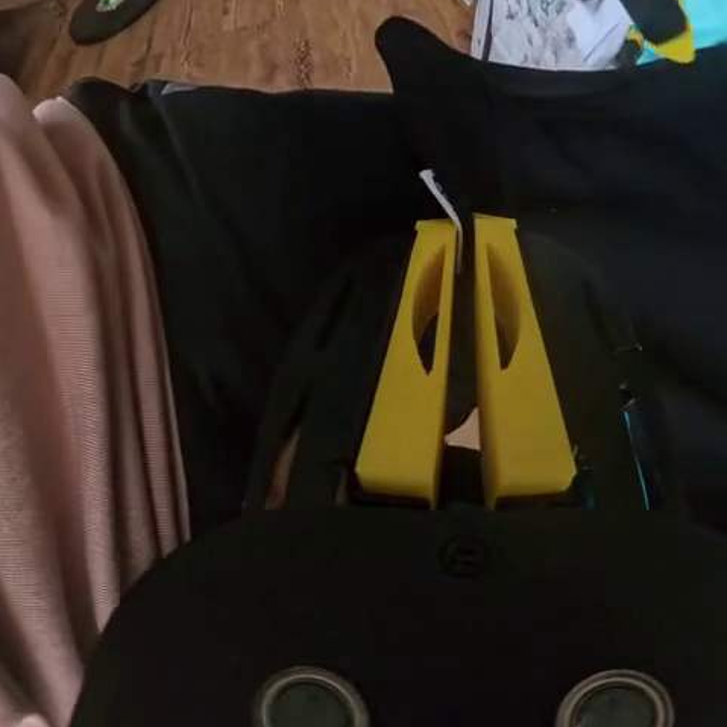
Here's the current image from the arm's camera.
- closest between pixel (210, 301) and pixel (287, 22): Pixel (210, 301).
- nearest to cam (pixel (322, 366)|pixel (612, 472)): Pixel (612, 472).
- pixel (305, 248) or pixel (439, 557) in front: Pixel (439, 557).
